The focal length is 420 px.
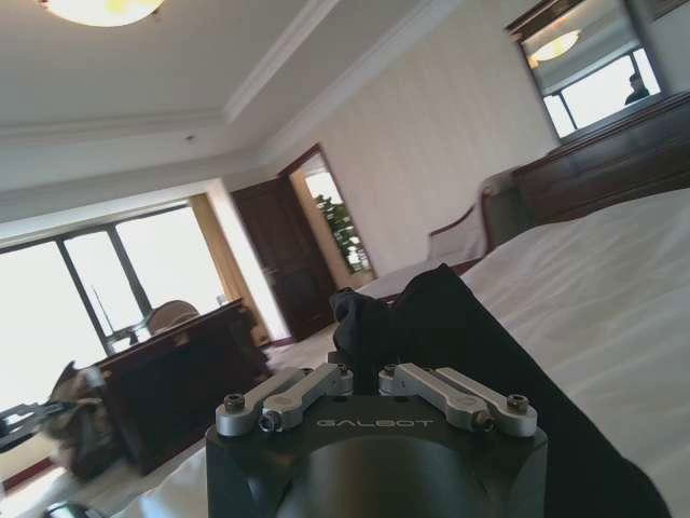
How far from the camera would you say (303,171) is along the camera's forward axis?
528.7 cm

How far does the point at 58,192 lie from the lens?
3.868m

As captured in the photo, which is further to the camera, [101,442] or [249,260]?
[249,260]

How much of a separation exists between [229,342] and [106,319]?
1.852m

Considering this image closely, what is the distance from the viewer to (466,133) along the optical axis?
11.844 feet

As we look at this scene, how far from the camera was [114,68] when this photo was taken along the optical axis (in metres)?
2.791

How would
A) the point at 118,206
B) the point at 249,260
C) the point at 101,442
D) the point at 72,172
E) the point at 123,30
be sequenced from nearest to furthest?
the point at 123,30 → the point at 101,442 → the point at 72,172 → the point at 118,206 → the point at 249,260

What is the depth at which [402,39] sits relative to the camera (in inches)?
144.54

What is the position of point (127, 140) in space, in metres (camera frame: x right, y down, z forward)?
(-1.831, -1.049, 3.613)

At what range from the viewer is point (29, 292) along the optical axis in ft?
13.611

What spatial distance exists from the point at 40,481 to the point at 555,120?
5.158 meters

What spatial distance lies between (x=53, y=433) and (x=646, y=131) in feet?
14.681

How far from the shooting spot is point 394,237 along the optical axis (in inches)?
175.84

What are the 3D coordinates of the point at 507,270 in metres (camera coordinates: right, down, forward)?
(0.476, 0.022, 1.204)

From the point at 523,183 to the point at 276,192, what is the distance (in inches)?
120.68

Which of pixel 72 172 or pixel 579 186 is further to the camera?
pixel 72 172

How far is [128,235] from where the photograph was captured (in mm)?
4886

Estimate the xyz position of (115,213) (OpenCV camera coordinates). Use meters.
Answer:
(-2.585, -0.570, 4.836)

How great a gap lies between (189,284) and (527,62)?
13.881 ft

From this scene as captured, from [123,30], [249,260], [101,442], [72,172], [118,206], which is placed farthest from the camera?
[249,260]

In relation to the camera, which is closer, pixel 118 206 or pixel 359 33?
pixel 359 33

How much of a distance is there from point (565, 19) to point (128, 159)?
377.7 cm

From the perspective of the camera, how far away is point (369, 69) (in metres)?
3.971
